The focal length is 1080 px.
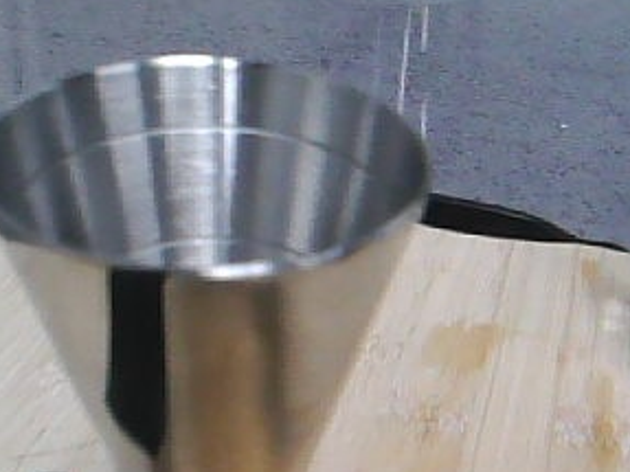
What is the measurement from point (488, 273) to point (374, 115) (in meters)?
0.190

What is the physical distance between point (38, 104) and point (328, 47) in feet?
1.248

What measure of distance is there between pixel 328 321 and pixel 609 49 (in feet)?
1.434

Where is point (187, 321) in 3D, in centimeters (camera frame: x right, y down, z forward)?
(-1.1, 0.8, 10.0)

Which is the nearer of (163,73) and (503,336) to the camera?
(163,73)

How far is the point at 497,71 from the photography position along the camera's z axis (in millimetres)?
479

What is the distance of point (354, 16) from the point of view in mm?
526

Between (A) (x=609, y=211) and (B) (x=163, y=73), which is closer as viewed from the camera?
(B) (x=163, y=73)

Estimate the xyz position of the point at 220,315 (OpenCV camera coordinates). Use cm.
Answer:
(-0.8, 0.7, 9.9)

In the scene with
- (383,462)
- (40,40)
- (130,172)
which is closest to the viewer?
(130,172)

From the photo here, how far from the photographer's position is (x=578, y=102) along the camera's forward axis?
45.5 centimetres

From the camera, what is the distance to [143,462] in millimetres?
117

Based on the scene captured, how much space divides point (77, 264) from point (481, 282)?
0.218m

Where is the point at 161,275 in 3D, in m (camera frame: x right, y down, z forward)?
(-0.013, 0.003, 0.096)

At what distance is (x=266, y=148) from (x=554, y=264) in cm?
19.9

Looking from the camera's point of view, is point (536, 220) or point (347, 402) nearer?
point (347, 402)

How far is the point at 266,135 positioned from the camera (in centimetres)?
13.2

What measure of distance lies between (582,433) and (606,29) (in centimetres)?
32.6

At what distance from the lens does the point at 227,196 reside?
5.23 inches

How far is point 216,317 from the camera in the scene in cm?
9.9

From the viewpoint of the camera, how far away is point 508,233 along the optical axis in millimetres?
346

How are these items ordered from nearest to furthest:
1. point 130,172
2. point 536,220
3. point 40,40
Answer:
point 130,172 → point 536,220 → point 40,40

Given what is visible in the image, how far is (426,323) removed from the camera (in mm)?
287
